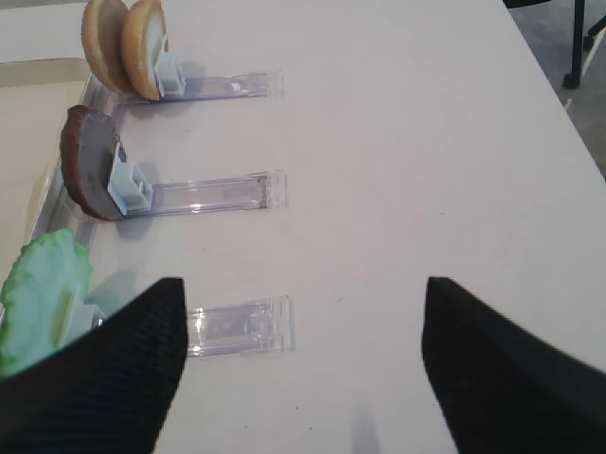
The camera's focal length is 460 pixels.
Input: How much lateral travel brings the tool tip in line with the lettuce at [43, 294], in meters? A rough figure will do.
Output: left: 0.15 meters
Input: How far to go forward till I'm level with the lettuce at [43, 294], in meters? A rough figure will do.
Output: approximately 0.13 meters
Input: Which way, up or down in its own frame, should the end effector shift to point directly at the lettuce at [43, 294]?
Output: down
